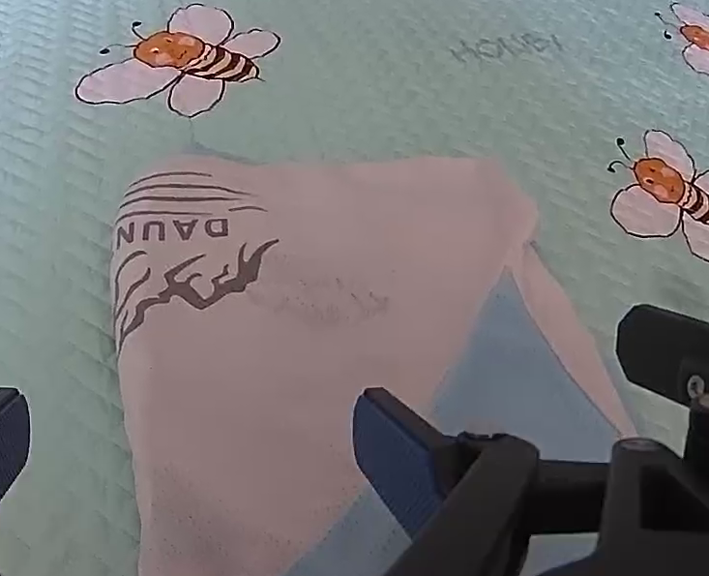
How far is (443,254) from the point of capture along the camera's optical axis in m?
0.370

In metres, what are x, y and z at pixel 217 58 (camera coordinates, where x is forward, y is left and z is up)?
(0.546, 0.106, 0.183)

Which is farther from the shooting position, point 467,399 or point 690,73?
point 690,73

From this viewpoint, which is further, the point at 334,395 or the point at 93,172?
the point at 93,172

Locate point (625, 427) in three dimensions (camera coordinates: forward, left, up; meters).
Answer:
(0.324, -0.131, -0.067)

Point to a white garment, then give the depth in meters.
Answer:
(300,305), 0.331 meters

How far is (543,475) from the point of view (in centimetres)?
9.4

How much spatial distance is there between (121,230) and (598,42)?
0.513m

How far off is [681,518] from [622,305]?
0.330m

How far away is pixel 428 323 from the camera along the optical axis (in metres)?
0.337

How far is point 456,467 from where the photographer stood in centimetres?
10.4

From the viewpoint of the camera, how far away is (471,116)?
1.702 feet

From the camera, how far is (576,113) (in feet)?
1.782

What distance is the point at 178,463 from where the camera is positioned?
26.7 centimetres

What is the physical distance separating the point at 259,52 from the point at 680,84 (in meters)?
0.392

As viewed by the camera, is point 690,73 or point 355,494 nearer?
point 355,494

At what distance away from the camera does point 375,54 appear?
576 millimetres

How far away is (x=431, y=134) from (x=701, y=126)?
0.259m
